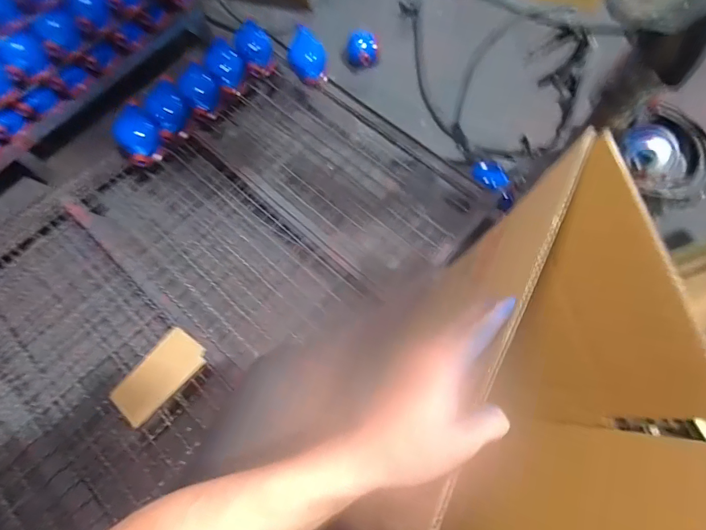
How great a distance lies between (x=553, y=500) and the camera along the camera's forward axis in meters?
0.428

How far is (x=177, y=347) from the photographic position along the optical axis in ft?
2.332

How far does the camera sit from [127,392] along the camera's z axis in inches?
26.77

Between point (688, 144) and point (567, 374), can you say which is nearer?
point (567, 374)

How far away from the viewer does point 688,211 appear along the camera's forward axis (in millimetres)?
1194

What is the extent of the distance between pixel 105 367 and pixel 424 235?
685 mm

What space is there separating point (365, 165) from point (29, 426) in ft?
2.688

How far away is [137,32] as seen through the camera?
916mm

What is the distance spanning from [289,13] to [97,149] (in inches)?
26.75

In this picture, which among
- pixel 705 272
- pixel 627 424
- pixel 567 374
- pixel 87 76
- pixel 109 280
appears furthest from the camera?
pixel 87 76

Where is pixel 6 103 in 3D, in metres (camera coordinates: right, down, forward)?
(-0.703, -0.327, 0.811)

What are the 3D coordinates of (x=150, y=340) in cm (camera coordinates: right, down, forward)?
(-40.6, 15.1, 80.0)

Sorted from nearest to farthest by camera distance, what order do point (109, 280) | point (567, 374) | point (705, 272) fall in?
point (567, 374), point (705, 272), point (109, 280)

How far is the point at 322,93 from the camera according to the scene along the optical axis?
0.914 m

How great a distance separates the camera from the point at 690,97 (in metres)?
1.153

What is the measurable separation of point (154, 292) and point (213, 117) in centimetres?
41.1

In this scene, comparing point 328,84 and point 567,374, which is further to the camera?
point 328,84

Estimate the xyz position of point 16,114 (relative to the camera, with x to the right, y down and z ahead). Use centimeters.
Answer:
(-70.6, -31.6, 83.9)

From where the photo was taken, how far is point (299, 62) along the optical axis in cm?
85.9

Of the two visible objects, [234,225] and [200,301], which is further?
[234,225]

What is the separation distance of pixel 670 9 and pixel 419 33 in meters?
0.944

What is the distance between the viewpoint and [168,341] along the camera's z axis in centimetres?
71.3

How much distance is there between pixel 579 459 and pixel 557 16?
530 mm
